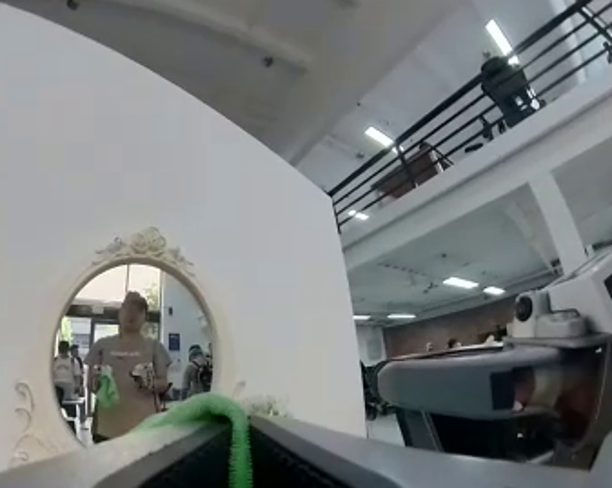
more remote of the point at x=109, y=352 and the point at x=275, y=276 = The point at x=275, y=276
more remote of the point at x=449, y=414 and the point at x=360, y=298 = The point at x=360, y=298
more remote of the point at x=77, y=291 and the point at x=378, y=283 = The point at x=378, y=283
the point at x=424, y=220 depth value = 306.9 centimeters
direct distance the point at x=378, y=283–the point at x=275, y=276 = 406.8 centimeters
